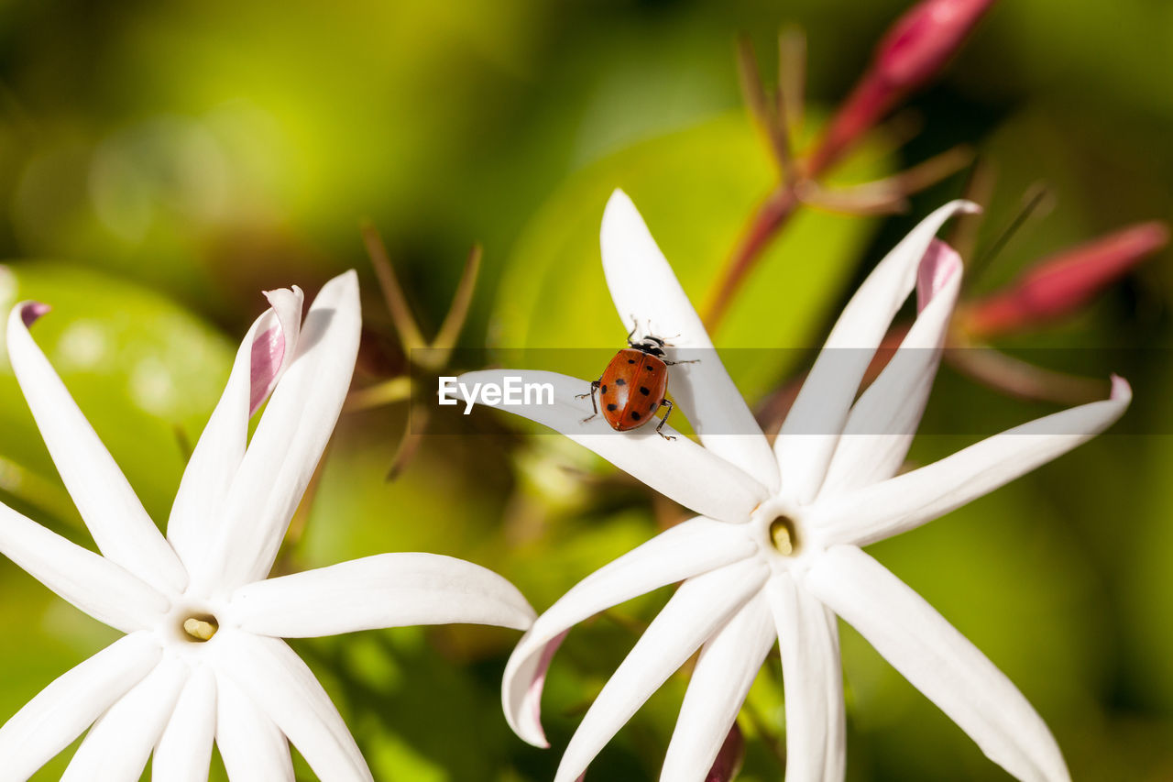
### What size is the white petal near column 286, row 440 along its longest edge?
2.0 cm.

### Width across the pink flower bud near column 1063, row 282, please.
0.4 cm.

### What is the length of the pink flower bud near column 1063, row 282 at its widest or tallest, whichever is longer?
1.7 cm.

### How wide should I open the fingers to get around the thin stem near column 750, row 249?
0.2 cm.

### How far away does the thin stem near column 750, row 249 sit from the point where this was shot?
9.4 cm.

